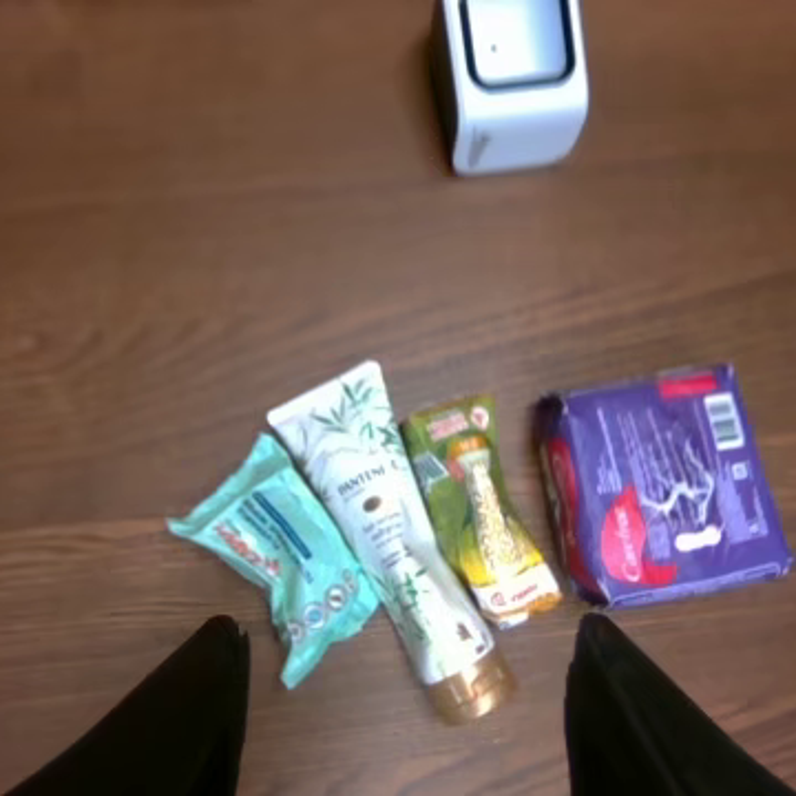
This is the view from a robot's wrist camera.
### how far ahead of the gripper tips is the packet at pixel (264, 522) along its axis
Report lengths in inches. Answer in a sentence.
For the fingertips to be even with the packet at pixel (264, 522), the arm must advance 10.6 inches.

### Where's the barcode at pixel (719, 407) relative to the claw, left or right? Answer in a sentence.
Aligning the TCP with the barcode at pixel (719, 407) requires a shift to the right.

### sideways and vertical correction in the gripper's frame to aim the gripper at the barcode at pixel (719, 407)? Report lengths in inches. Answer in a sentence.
To center the barcode at pixel (719, 407) on the tool axis, the gripper moves 7.7 inches right and 4.8 inches down.

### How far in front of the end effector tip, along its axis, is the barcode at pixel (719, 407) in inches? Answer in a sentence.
The forward distance from the fingertips along the tool axis to the barcode at pixel (719, 407) is 12.4 inches.

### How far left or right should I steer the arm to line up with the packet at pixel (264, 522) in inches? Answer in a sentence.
To line the gripper up with the packet at pixel (264, 522), it needs to move 3.0 inches left.

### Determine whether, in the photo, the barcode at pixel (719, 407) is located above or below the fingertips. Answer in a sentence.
The barcode at pixel (719, 407) appears above the fingertips in the photo.

